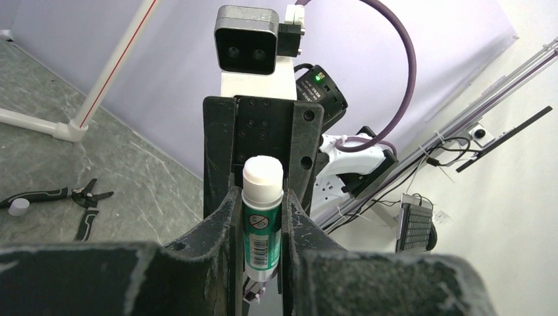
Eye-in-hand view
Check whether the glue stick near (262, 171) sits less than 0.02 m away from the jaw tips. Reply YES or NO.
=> NO.
